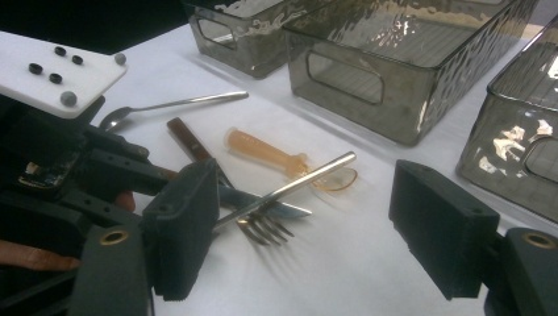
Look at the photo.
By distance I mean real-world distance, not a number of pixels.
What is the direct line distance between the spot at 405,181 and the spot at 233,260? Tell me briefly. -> approx 14 centimetres
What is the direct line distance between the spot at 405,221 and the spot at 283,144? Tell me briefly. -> approx 19 centimetres
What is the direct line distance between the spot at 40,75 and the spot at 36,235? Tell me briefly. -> approx 7 centimetres
